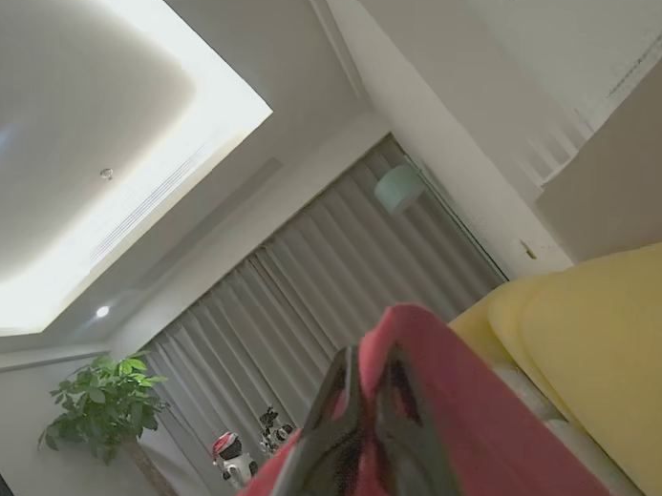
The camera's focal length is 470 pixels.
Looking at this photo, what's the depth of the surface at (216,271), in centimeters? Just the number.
394.5

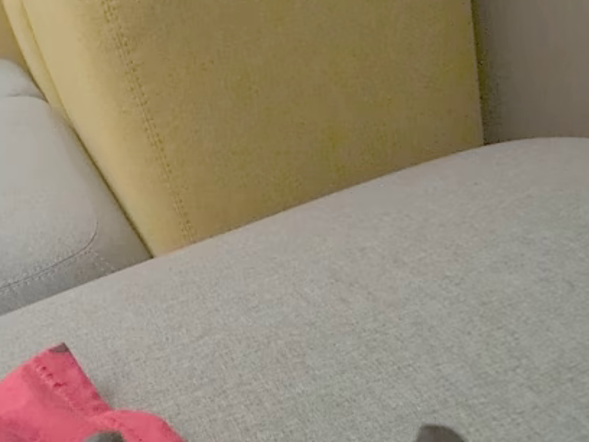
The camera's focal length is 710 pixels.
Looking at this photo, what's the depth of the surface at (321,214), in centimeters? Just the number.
44.9

